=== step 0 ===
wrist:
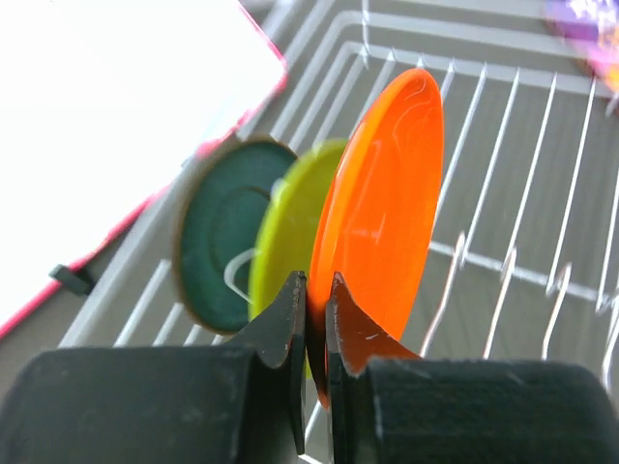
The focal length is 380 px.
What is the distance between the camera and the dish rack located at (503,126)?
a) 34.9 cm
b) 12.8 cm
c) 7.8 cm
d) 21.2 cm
a)
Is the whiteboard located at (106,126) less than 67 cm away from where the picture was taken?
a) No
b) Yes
b)
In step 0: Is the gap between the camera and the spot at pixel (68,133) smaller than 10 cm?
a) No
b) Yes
a)
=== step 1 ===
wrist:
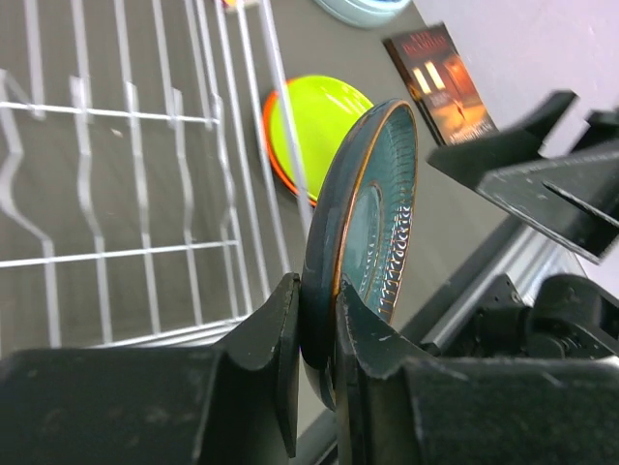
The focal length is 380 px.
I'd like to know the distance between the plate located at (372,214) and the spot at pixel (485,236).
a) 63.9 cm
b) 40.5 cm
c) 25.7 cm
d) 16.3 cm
b)
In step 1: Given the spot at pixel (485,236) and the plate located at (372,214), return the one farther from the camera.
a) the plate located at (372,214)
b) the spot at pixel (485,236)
b)
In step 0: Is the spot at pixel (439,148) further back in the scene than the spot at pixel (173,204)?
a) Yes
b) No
b)
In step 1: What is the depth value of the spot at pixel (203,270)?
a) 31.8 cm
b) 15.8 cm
a)
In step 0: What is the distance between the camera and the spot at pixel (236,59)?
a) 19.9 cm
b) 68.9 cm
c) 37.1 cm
c)
